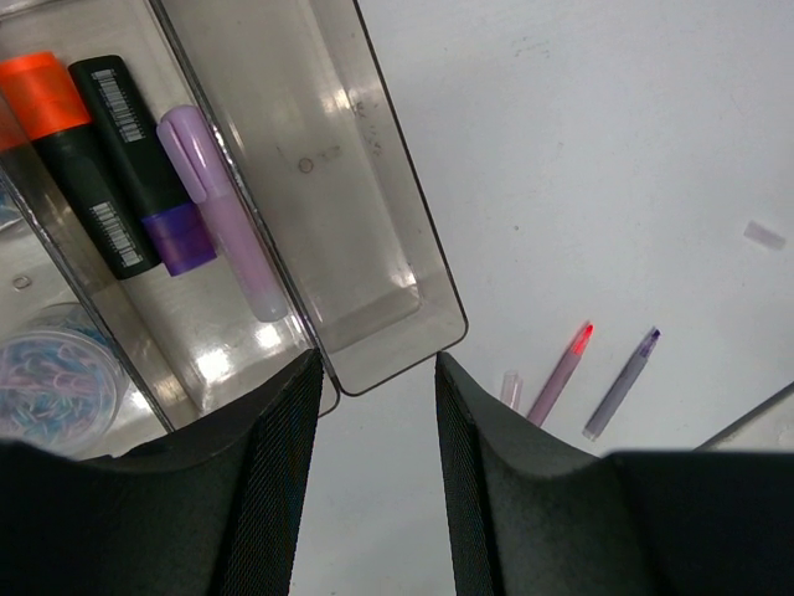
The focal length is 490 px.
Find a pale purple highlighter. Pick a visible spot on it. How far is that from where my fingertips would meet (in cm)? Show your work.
Where the fingertips would meet: pixel (375, 359), depth ≈ 14.9 cm
Pale purple highlighter: pixel (222, 210), depth ≈ 24.5 cm
Forward = object depth − fingertip depth = 24.5 − 14.9 = 9.6 cm
Right of the fingertips ≈ -8.2 cm
Down from the fingertips ≈ -6.4 cm
Distance = √(forward² + right² + down²) = √(9.6² + (-8.2)² + (-6.4)²) = 14.2 cm
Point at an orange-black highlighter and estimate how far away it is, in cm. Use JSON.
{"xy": [46, 107], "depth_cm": 21.4}
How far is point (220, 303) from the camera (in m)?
0.278
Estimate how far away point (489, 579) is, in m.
0.072
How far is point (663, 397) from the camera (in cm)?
42.3
